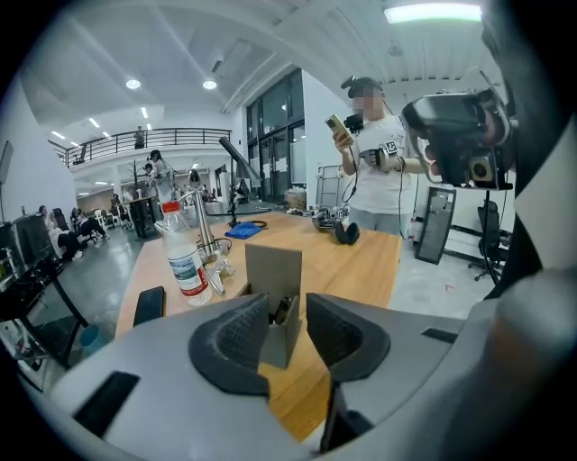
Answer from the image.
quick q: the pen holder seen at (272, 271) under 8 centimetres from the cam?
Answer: no
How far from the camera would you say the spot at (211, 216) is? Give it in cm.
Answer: 315.9 centimetres
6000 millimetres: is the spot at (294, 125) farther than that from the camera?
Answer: no
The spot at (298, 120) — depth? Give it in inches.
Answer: 127.5 inches
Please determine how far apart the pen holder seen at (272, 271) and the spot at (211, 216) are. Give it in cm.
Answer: 357.2 centimetres
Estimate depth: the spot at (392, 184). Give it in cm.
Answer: 61.8 centimetres
